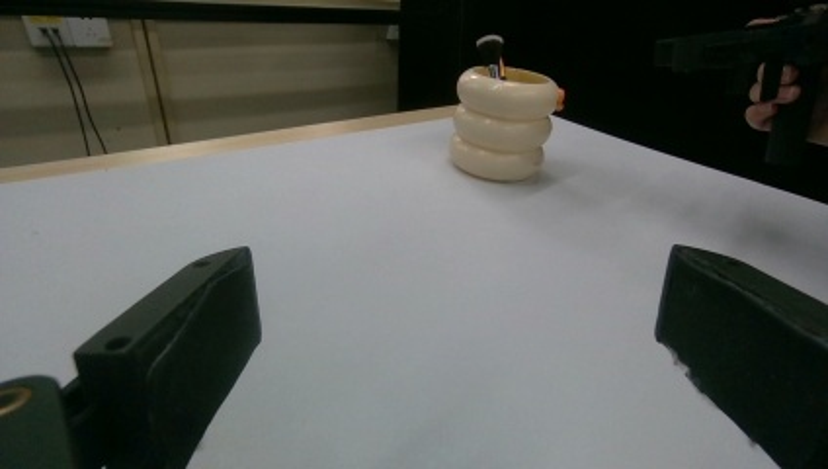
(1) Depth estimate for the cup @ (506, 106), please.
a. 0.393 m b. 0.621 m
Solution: a.
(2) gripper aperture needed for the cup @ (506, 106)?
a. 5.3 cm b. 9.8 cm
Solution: b.
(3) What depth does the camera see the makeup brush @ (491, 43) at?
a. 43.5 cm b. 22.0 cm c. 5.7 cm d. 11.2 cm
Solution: a.
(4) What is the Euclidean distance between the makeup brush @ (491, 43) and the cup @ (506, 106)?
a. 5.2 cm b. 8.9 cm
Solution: b.
